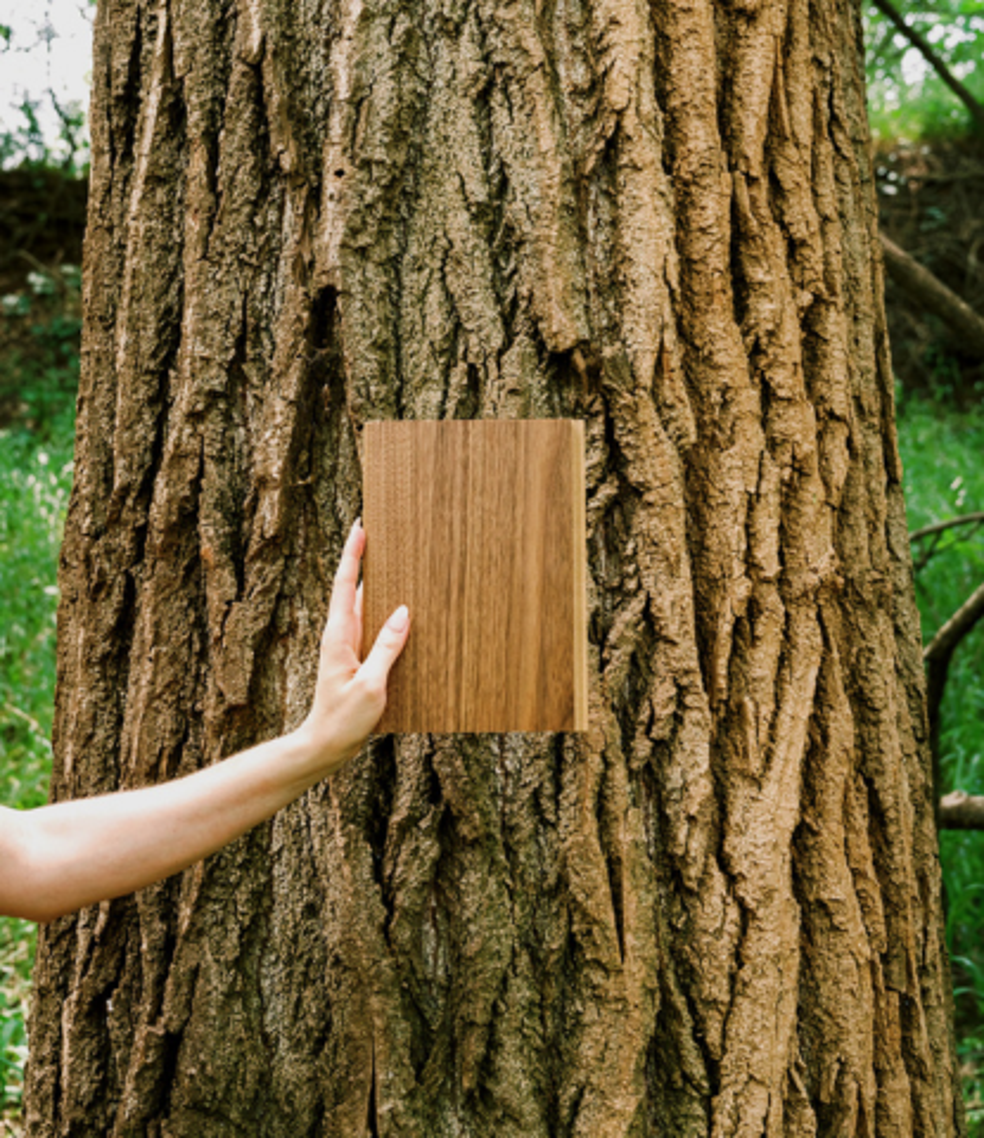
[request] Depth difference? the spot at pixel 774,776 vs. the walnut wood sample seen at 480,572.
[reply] 6.5 in
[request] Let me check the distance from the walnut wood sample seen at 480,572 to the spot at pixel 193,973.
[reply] 17.2 in
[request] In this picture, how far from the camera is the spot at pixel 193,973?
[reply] 46.0 in
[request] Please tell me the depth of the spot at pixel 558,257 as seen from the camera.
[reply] 45.0 in
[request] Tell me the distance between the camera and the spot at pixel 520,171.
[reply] 45.2 in
